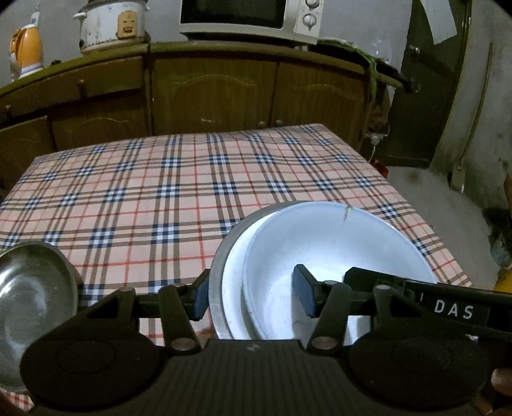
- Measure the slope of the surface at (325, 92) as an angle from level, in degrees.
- 87 deg.
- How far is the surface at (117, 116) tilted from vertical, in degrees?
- 3 deg.
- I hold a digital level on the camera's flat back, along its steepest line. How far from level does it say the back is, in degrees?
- 50 deg.
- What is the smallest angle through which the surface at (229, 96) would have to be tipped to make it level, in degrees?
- 86 deg.
